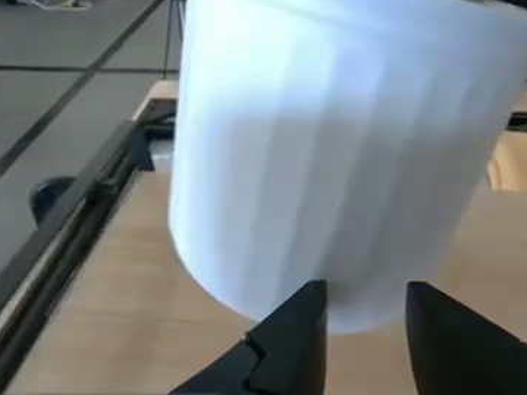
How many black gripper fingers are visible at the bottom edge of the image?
Two fingers.
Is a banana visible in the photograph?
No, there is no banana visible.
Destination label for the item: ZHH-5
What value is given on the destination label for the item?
The destination label gives the value ZHH-5.
Shift needed to aim at the point located at (335, 140), excluding any forward motion? Answer in a sentence.
Shift it 0.008 metres left and 0.036 metres up.
Robot, how far forward along the tool axis is the point located at (335, 140) from your fingertips? Tell me briefly.
Approx. 0.006 metres.
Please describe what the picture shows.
A large white object with a rounded lower edge and faint vertical bands appears close to the camera, in front of black gripper fingers and above a light wooden surface.
